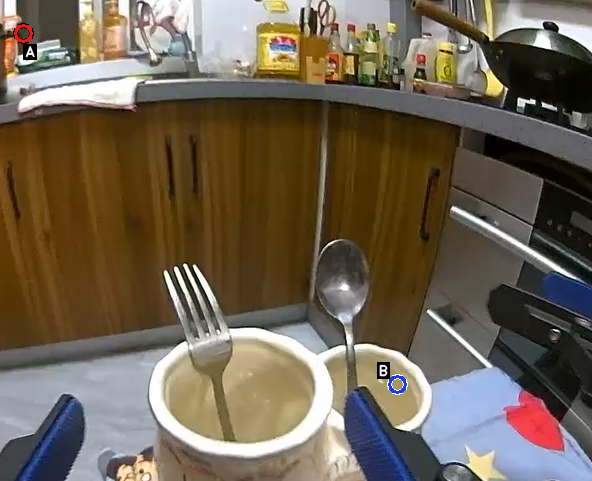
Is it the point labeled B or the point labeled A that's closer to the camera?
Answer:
The point labeled B.
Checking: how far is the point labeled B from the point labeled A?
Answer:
About 167.1 centimeters.
